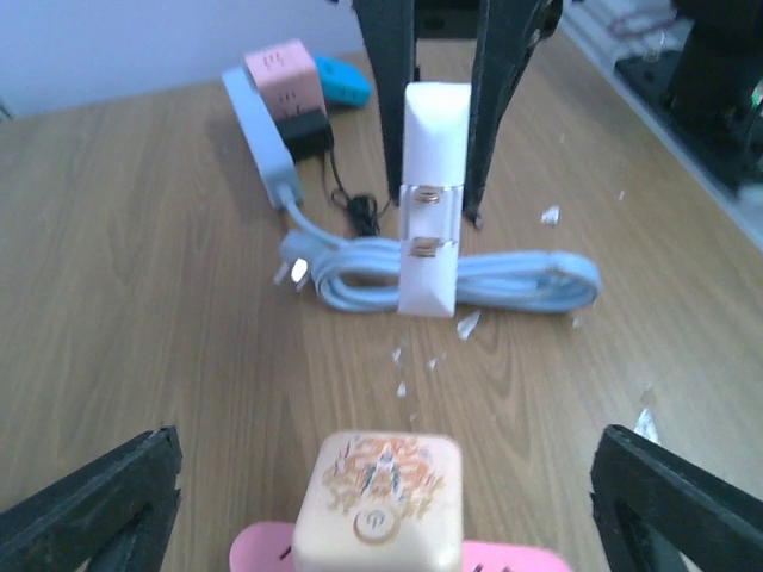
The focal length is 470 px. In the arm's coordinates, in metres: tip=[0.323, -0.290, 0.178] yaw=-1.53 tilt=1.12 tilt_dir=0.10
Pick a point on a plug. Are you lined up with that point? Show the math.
Plug: pixel (430, 179)
Going straight down, the gripper lands at: (412, 533)
Gap right in the image ≈ 0.016 m
Gap up in the image ≈ 0.062 m
Image right, in the arm's axes = (cos(yaw), sin(yaw)) = (cos(-1.53), sin(-1.53)) = (0.041, -0.999)
Image up, in the arm's axes = (-sin(yaw), cos(yaw)) = (0.999, 0.041)
Move = gap right * image right + gap up * image up = 0.016 * (0.041, -0.999) + 0.062 * (0.999, 0.041) = (0.063, -0.013) m
Goal = tip + move = (0.323, -0.290) + (0.063, -0.013) = (0.386, -0.303) m
Length of the move = sqrt(0.063^2 + (-0.013)^2) = 0.064 m
Lined up (within 0.02 m)? 0.064 >= 0.02, so no
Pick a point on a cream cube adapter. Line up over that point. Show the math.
Cream cube adapter: pixel (378, 493)
Going straight down, the gripper lands at: (412, 533)
Gap right in the image ≈ -0.011 m
Gap up in the image ≈ 0.013 m
Image right, in the arm's axes = (cos(yaw), sin(yaw)) = (cos(-1.53), sin(-1.53)) = (0.041, -0.999)
Image up, in the arm's axes = (-sin(yaw), cos(yaw)) = (0.999, 0.041)
Move = gap right * image right + gap up * image up = -0.011 * (0.041, -0.999) + 0.013 * (0.999, 0.041) = (0.013, 0.012) m
Goal = tip + move = (0.323, -0.290) + (0.013, 0.012) = (0.336, -0.278) m
Length of the move = sqrt(0.013^2 + 0.012^2) = 0.018 m
Lined up to begin with (within 0.02 m)? 0.018 < 0.02, so yes
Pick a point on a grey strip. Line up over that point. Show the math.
Grey strip: pixel (265, 131)
Going straight down, the gripper lands at: (412, 533)
Gap right in the image ≈ -0.112 m
Gap up in the image ≈ 0.323 m
Image right, in the arm's axes = (cos(yaw), sin(yaw)) = (cos(-1.53), sin(-1.53)) = (0.041, -0.999)
Image up, in the arm's axes = (-sin(yaw), cos(yaw)) = (0.999, 0.041)
Move = gap right * image right + gap up * image up = -0.112 * (0.041, -0.999) + 0.323 * (0.999, 0.041) = (0.318, 0.125) m
Goal = tip + move = (0.323, -0.290) + (0.318, 0.125) = (0.641, -0.165) m
Length of the move = sqrt(0.318^2 + 0.125^2) = 0.342 m
Lined up to begin with (within 0.02 m)? 0.342 >= 0.02, so no
